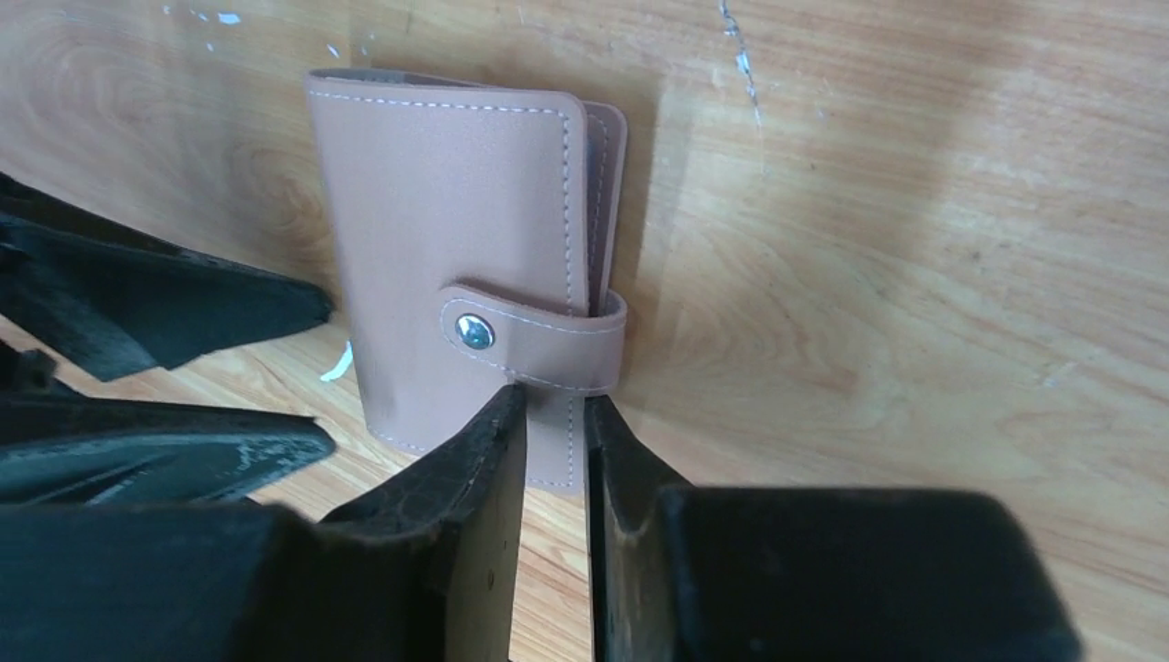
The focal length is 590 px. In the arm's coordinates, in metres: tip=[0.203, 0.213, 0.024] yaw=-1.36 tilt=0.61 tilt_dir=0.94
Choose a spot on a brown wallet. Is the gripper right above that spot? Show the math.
Brown wallet: at (473, 168)
Spot straight below the gripper: (555, 399)
Error right in the picture ≈ -0.013 m
Error up in the picture ≈ 0.058 m
Picture right, in the arm's axes = (cos(yaw), sin(yaw)) = (cos(-1.36), sin(-1.36)) = (0.209, -0.978)
Picture up, in the arm's axes = (-sin(yaw), cos(yaw)) = (0.978, 0.209)
Move = error right × picture right + error up × picture up = -0.013 × (0.209, -0.978) + 0.058 × (0.978, 0.209) = (0.054, 0.025) m
New position = tip + move = (0.203, 0.213) + (0.054, 0.025) = (0.257, 0.238) m
Distance to move = √(0.054² + 0.025²) = 0.060 m
Lined up (within 0.02 m)? 0.060 ≥ 0.02, so no
